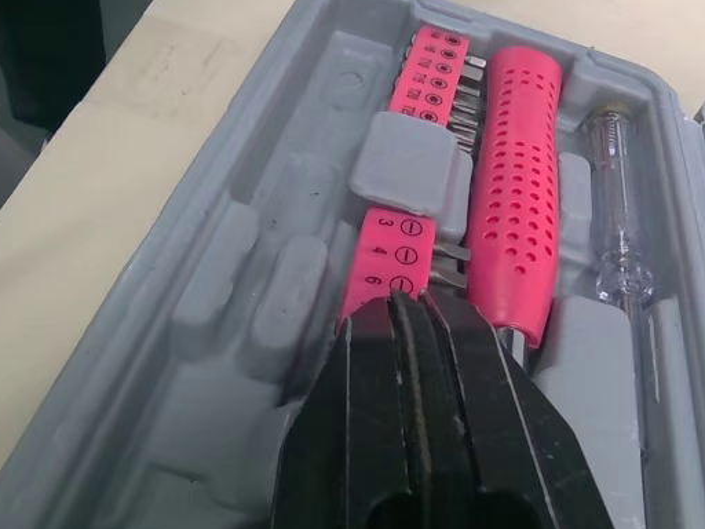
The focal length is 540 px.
Q1. Pick the farther one: point (625, 241) or point (274, 409).
A1. point (625, 241)

Q2. How far away does point (101, 196) sit from the point where this was shot (mm)? A rough figure will do. Number only.
A2. 130

Q3. Does point (467, 214) lie farther from the camera than point (149, 418)?
A3. Yes.

Q4. How far away from the viewer does point (175, 336) sit (mm)? A rough figure will do. Number only.
A4. 102

Q5. i need the depth for point (402, 90)
Report lengths in mm. A rough figure will do. Number only.
A5. 142

Q6. Now find how far point (101, 196) is from point (149, 418). Report lengths in mm. A rough figure will do. Number only.
A6. 60

